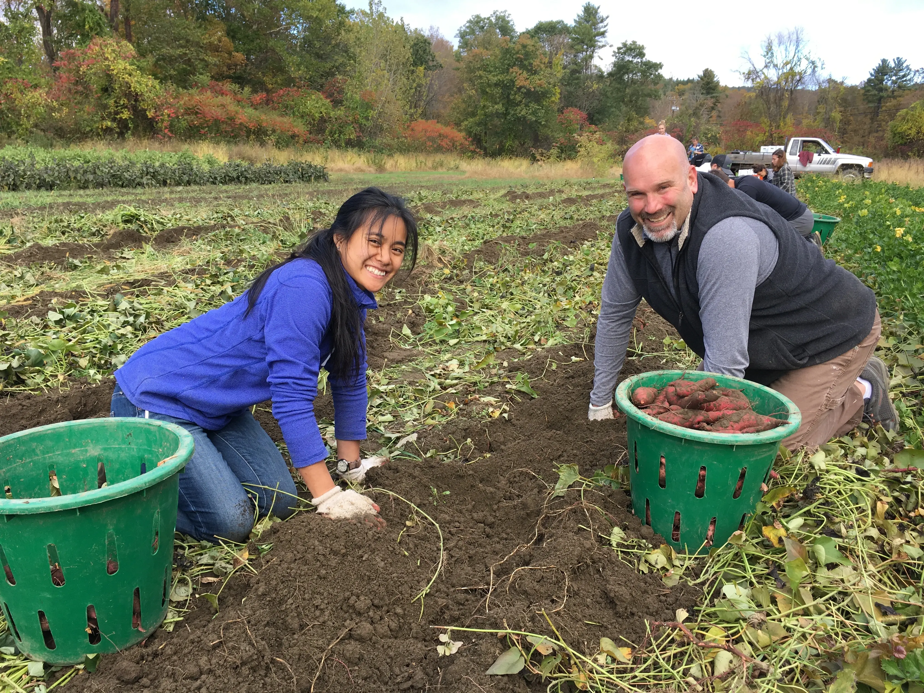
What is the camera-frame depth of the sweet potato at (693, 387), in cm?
221.1
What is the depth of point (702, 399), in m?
2.125
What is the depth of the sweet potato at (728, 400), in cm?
206.6
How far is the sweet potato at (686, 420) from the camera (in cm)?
203.1
